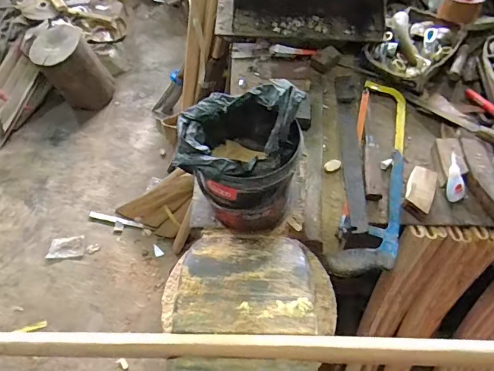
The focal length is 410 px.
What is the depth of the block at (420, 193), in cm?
72.2
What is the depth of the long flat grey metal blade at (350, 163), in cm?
78.1
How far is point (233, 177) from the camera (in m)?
0.424
